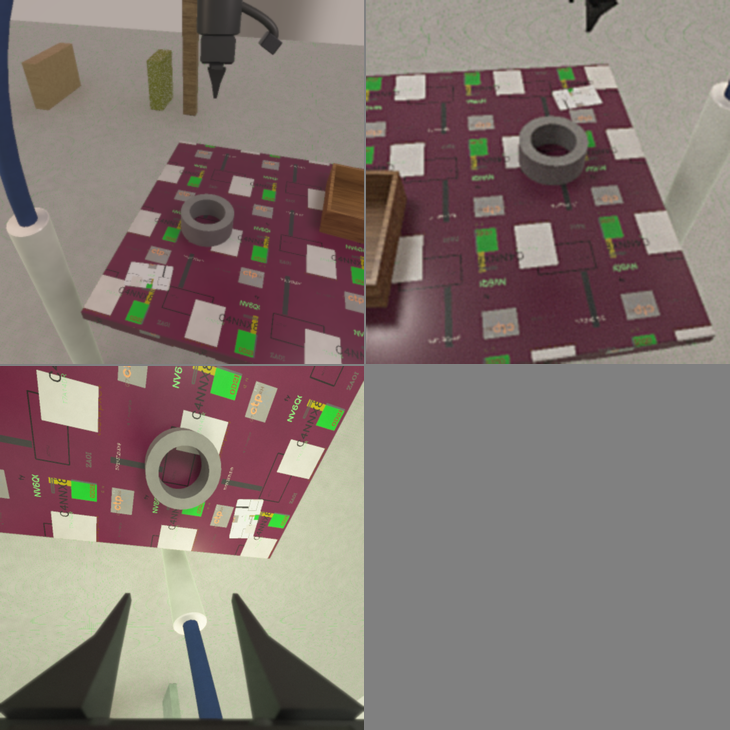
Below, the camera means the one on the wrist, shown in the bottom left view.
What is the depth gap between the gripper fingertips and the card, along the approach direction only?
31.8 centimetres
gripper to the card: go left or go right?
right
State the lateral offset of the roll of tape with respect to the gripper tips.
right 3.3 centimetres
